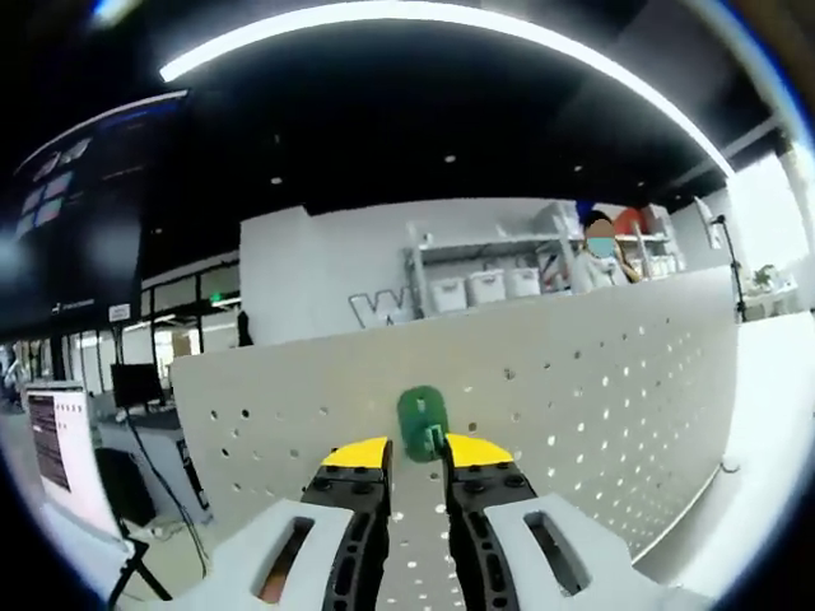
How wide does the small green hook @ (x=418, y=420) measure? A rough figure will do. ~25 mm
